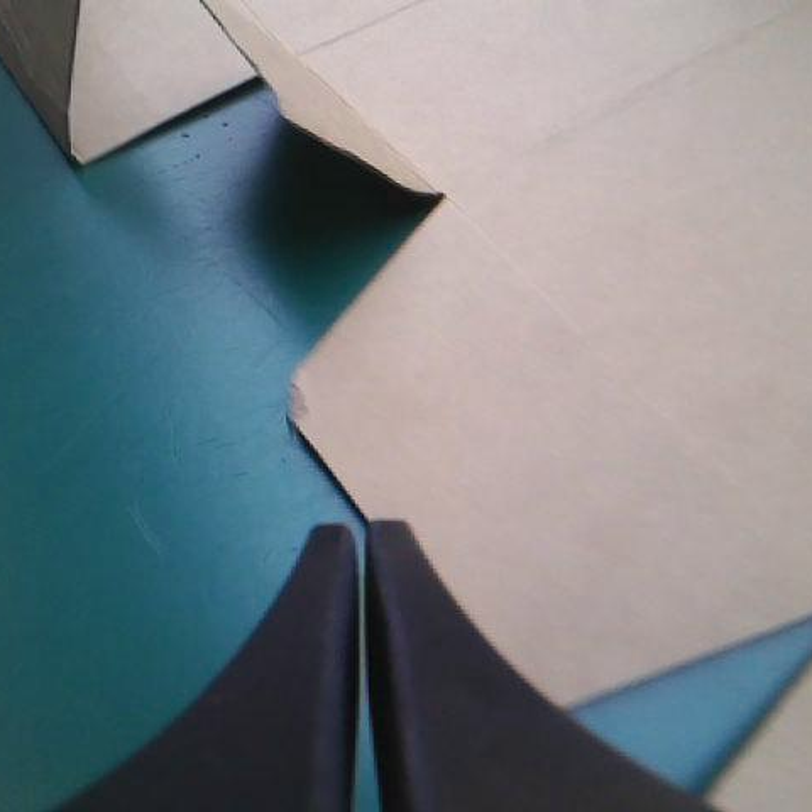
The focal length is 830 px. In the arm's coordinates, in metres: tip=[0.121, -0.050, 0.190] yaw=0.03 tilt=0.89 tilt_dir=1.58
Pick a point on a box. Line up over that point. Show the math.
Box: pixel (614, 408)
Spot straight below the gripper: (358, 714)
Error right in the image ≈ 0.086 m
Error up in the image ≈ 0.090 m
Image right, in the arm's axes = (cos(yaw), sin(yaw)) = (cos(0.03), sin(0.03)) = (1.000, 0.030)
Image up, in the arm's axes = (-sin(yaw), cos(yaw)) = (-0.030, 1.000)
Move = error right * image right + error up * image up = 0.086 * (1.000, 0.030) + 0.090 * (-0.030, 1.000) = (0.083, 0.093) m
New position = tip + move = (0.121, -0.050) + (0.083, 0.093) = (0.204, 0.043) m
Distance to move = sqrt(0.083^2 + 0.093^2) = 0.125 m
Already lined up (within 0.02 m)? 0.125 >= 0.02, so no
